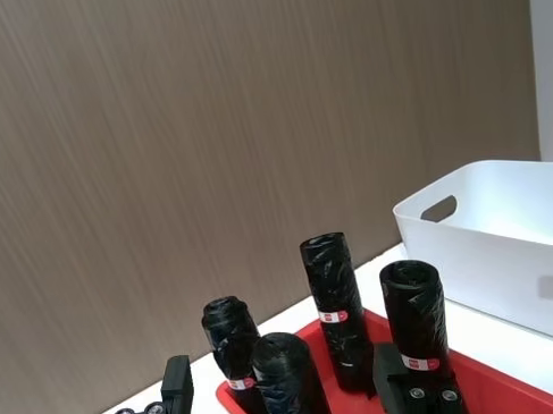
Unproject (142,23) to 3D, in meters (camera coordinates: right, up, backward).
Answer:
(-0.151, 0.208, -0.503)

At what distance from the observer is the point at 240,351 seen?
0.371 m

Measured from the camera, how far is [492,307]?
501 millimetres

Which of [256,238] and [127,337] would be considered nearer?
[127,337]

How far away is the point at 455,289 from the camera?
0.536 meters

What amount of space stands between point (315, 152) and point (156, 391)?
38.2 centimetres

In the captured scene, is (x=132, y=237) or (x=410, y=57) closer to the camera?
(x=132, y=237)

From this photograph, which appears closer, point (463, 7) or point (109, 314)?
point (109, 314)

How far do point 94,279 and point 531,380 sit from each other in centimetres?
47.0

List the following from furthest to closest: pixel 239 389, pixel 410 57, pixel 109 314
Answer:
pixel 410 57 → pixel 109 314 → pixel 239 389

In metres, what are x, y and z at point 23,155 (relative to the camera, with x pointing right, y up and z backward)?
(-0.269, 0.054, -0.466)

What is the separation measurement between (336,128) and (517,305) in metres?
0.322

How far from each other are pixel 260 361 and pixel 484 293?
318 mm

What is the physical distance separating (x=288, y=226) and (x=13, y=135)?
0.355 m

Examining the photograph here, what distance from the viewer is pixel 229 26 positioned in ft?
1.802

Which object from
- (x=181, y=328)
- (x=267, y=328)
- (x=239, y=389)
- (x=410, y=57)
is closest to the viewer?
(x=239, y=389)

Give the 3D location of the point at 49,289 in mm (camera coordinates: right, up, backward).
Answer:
(-256, -94, -493)

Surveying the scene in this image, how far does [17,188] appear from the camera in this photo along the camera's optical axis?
1.534ft

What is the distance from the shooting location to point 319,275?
0.423 metres

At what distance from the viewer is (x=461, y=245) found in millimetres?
493

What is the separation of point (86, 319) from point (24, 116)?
23.8 centimetres

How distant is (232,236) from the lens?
1.939 ft

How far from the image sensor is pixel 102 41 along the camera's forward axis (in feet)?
1.599
